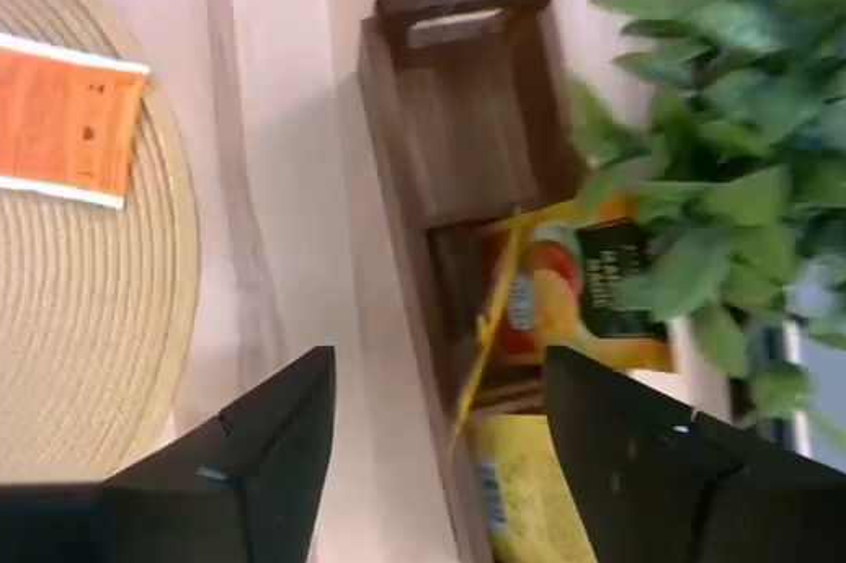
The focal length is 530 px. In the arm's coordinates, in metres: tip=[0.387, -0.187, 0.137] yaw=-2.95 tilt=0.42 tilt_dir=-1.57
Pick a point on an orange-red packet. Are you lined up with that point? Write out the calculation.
Orange-red packet: at (38, 101)
Going straight down, the gripper lands at: (396, 338)
Offset right in the image ≈ -0.157 m
Offset up in the image ≈ 0.103 m
Image right, in the arm's axes = (cos(yaw), sin(yaw)) = (cos(-2.95), sin(-2.95)) = (-0.982, -0.190)
Image up, in the arm's axes = (-sin(yaw), cos(yaw)) = (0.190, -0.982)
Move = offset right × image right + offset up × image up = -0.157 × (-0.982, -0.190) + 0.103 × (0.190, -0.982) = (0.174, -0.071) m
New position = tip + move = (0.387, -0.187) + (0.174, -0.071) = (0.561, -0.258) m
Distance to move = √(0.174² + (-0.071)²) = 0.188 m
Lined up (within 0.02 m)? 0.188 ≥ 0.02, so no
